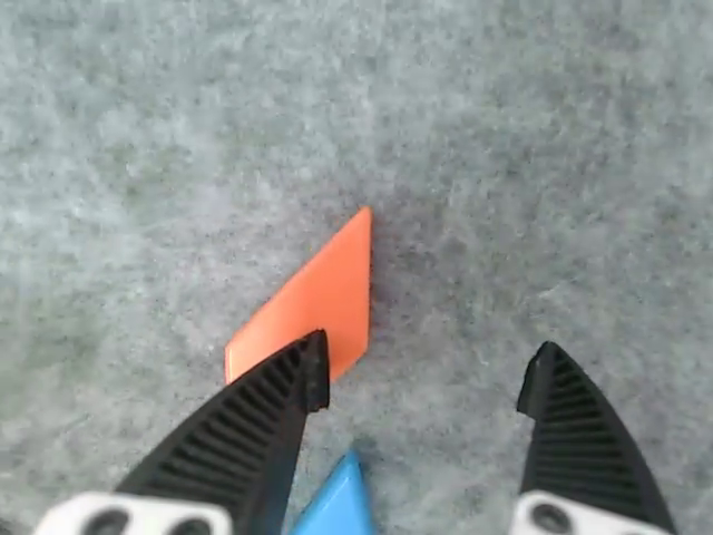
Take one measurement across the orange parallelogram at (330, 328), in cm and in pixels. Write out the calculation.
Real span ~ 2.6 cm
Edges: (285, 283), (359, 357)
Span in the image = sqrt((359 - 285)**2 + (357 - 283)**2) = 105 px
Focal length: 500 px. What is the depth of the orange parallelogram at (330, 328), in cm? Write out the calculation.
Distance from the camera = focal length * real span / span in the image = 500 * 2.6 / 105 = 12.4 cm
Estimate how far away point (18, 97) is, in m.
0.12
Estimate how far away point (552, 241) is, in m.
0.13
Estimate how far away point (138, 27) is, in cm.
12.2
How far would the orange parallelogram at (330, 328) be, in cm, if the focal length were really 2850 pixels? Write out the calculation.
Distance from the camera = focal length * real span / span in the image = 2850 * 2.6 / 105 = 70.6 cm
